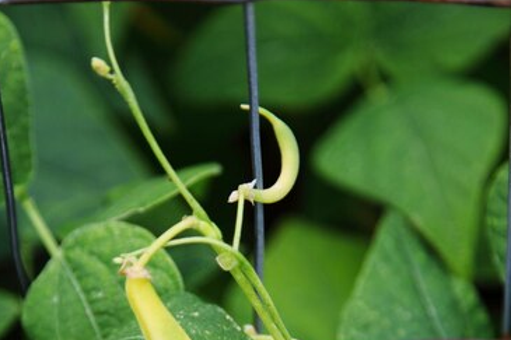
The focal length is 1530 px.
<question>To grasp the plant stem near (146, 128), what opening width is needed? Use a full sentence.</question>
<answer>Side to side, the width of the plant stem near (146, 128) is about 0.3 cm.</answer>
